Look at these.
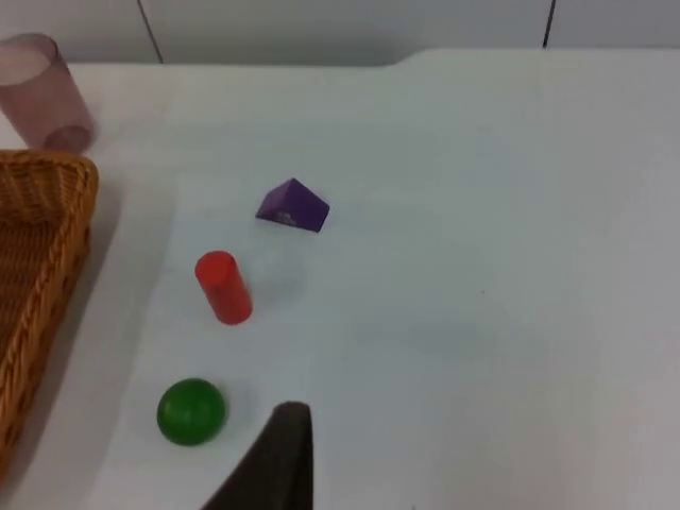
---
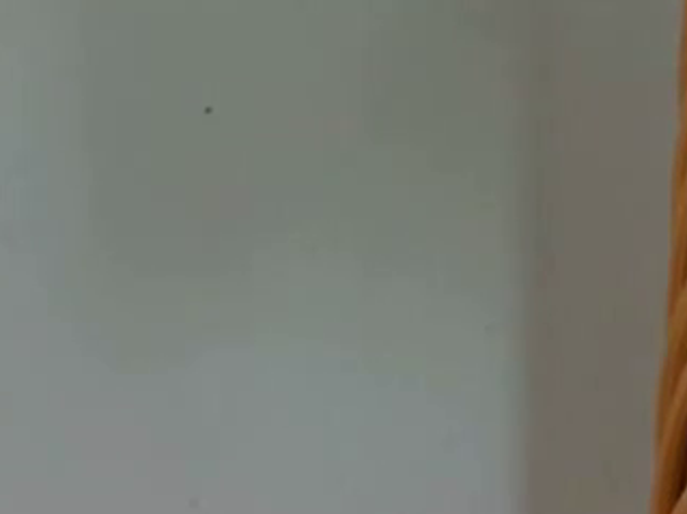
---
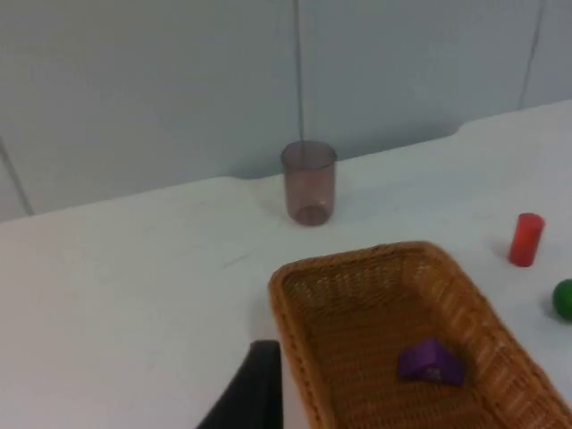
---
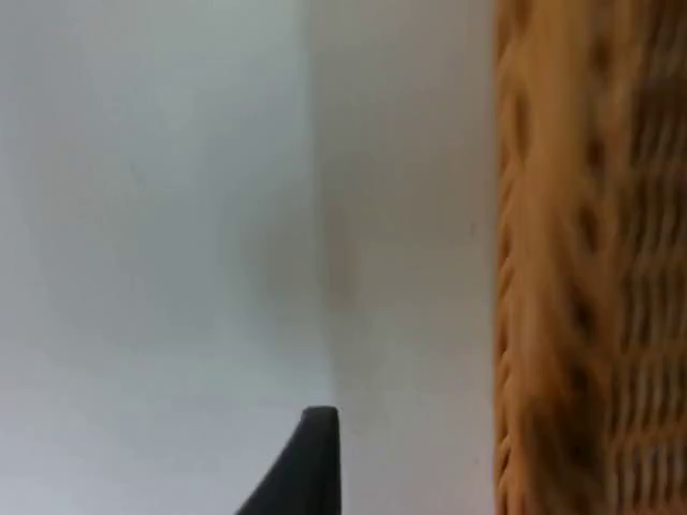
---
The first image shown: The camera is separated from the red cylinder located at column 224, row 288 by 18 in.
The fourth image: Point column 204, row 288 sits 6 in from the camera.
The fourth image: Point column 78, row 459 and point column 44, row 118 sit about 3 in from each other.
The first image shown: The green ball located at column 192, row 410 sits 17 in from the camera.
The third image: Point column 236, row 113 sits 31 in from the camera.
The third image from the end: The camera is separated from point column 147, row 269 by 8 in.
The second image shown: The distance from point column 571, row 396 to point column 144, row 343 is 3 in.
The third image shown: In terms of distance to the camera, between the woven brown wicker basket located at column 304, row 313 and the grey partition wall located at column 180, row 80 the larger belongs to the grey partition wall.
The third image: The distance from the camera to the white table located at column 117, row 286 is 26 in.
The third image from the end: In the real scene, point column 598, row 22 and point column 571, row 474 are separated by 3 in, point to point.
